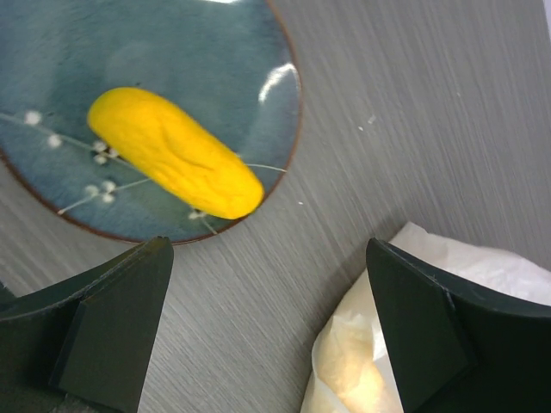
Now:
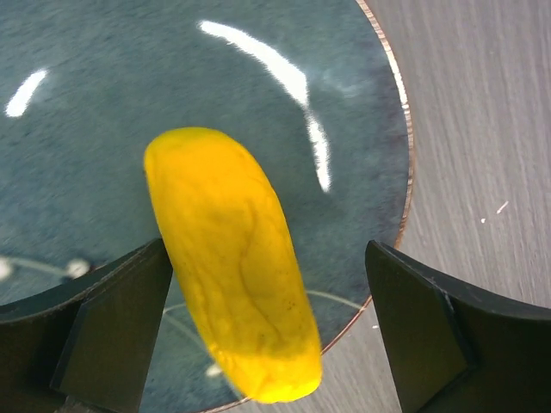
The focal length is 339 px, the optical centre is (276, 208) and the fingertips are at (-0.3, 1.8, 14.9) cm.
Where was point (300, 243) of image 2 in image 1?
[238, 134]
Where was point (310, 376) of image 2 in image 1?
[251, 188]
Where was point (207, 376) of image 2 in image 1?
[189, 220]
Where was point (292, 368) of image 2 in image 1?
[235, 187]
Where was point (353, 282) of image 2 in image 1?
[275, 155]
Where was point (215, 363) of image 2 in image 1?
[193, 211]
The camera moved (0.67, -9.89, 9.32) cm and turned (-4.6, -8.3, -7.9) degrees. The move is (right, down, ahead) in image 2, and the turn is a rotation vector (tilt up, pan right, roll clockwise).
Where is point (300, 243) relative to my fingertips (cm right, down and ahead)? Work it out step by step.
Match in image 1: (238, 134)
Lens distortion: small
Without the rotation = (238, 134) rotated by (4.6, 8.3, 7.9) degrees = (299, 104)
Shift in y = 104 - 243 = -139 px
Pixels from centre = 104 - 208 = -104 px
Depth = (focal length · move down - pixels from centre · move ahead) / shift = (339 · (-9.89) - (-104) · 9.32) / (-139) = (-3352.71 - (-969.28)) / (-139) = -2383.43 / (-139) = 17.1 cm
Right of the camera = (x - centre x) · depth / focal length = (300 - 276) · 17.1 / 339 = 1.2 cm
Down from the camera = (y - centre y) · depth / focal length = (243 - 208) · 17.1 / 339 = 1.8 cm
Offset = (right, down, depth) - fingertips = (1.2, 1.8, 17.1) - (-0.3, 1.8, 14.9) = (1.5, 0.0, 2.2) cm
Would closing now pinch that exact spot? maybe
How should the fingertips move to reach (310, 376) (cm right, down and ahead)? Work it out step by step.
Match in image 1: (251, 188)
Lens distortion: small
Without the rotation = (251, 188) rotated by (4.6, 8.3, 7.9) degrees = (305, 161)
Shift in y = 161 - 376 = -215 px
Pixels from centre = 161 - 208 = -47 px
Depth = (focal length · move down - pixels from centre · move ahead) / shift = (339 · (-9.89) - (-47) · 9.32) / (-215) = (-3352.71 - (-438.04)) / (-215) = -2914.67 / (-215) = 13.6 cm
Right of the camera = (x - centre x) · depth / focal length = (310 - 276) · 13.6 / 339 = 1.4 cm
Down from the camera = (y - centre y) · depth / focal length = (376 - 208) · 13.6 / 339 = 6.7 cm
Offset = (right, down, depth) - fingertips = (1.4, 6.7, 13.6) - (-0.3, 1.8, 14.9) = (1.7, 4.9, -1.3) cm
Would closing now pinch that exact spot? no
